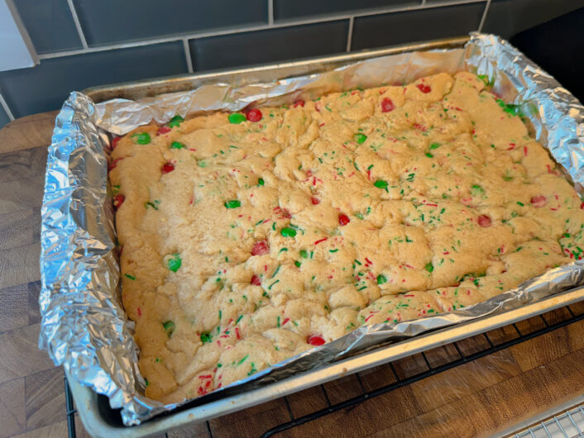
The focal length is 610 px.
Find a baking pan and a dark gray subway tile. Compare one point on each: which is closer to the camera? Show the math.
Baking pan: at (341, 368), depth ≈ 37.9 cm
Dark gray subway tile: at (268, 45), depth ≈ 59.5 cm
Comparison: 37.9 < 59.5
Answer: baking pan
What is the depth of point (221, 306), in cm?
43.5
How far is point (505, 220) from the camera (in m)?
0.506
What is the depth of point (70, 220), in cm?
42.3
